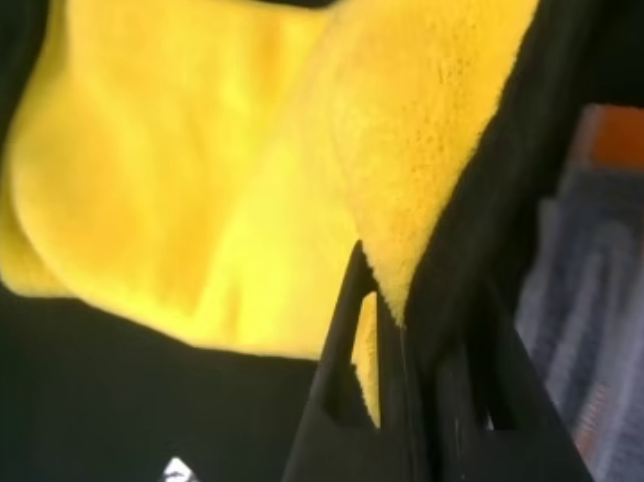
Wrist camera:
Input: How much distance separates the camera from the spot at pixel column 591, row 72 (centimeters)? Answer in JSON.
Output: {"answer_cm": 20.6}
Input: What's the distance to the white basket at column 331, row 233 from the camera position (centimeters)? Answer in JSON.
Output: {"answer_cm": null}
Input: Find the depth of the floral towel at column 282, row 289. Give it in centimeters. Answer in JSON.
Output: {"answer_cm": null}
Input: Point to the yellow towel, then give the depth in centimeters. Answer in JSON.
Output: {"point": [189, 176], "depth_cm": 25.7}
